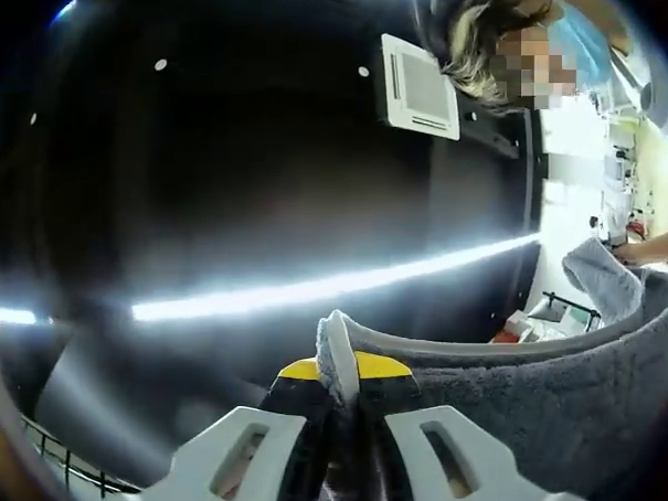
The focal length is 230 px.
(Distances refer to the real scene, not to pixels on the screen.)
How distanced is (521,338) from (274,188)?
14.958 feet

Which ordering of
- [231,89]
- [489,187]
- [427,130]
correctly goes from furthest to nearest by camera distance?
[489,187] → [427,130] → [231,89]

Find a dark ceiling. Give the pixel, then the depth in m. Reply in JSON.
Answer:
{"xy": [226, 174], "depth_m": 1.354}

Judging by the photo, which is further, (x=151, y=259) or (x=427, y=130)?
(x=427, y=130)

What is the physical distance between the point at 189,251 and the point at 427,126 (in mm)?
2164

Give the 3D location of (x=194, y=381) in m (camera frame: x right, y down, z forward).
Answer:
(-1.257, 1.164, 1.573)

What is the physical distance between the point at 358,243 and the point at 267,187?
849mm

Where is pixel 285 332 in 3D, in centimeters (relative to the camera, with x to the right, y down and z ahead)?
(-41.0, 68.6, 184.2)

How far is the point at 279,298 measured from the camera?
173.9 centimetres

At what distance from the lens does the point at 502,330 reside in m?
3.880

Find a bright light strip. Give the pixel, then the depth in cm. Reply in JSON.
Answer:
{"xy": [315, 287], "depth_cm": 184.1}

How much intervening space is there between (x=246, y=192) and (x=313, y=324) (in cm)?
119.9

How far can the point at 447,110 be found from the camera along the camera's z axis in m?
1.788

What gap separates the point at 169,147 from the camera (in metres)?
1.129

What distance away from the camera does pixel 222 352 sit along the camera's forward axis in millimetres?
1640

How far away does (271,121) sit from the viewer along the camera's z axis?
136.2 centimetres

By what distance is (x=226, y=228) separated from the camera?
1451 mm

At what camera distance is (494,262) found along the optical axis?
2966 millimetres

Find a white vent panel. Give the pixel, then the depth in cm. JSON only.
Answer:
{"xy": [420, 86], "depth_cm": 159.6}

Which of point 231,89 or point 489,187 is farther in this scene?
point 489,187
